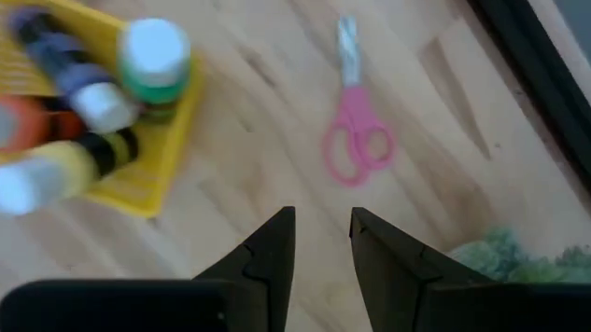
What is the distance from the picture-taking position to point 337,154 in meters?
0.24

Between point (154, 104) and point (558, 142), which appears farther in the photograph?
point (558, 142)

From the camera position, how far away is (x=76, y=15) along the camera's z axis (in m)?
0.18

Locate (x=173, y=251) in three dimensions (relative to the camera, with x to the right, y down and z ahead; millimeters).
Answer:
(-111, 77, 272)

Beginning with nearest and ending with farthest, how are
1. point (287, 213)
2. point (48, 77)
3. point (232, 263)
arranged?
1. point (232, 263)
2. point (287, 213)
3. point (48, 77)

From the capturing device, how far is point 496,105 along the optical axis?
0.756 feet

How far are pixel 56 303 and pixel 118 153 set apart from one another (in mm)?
194

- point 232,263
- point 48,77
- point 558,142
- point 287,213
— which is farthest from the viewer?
point 558,142

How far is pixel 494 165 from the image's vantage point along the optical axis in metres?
0.24

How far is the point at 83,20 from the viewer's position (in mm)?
188

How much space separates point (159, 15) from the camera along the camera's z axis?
0.23m

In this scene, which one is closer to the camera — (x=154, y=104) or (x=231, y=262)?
(x=231, y=262)

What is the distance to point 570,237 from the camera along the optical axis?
9.87 inches

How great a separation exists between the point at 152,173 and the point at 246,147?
7.5 centimetres

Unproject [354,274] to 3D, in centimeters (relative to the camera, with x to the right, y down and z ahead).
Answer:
(5.2, 9.7, 26.8)

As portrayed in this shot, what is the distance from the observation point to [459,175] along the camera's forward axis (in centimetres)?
24.4

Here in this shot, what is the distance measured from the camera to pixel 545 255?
0.838ft

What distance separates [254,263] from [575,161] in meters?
0.29

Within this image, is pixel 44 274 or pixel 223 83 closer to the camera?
pixel 223 83

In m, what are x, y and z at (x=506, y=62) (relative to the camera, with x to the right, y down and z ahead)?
(0.157, -0.077, 0.223)

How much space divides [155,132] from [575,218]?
347 mm

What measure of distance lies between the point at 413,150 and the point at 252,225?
0.483ft

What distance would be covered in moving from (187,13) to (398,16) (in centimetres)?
15.7
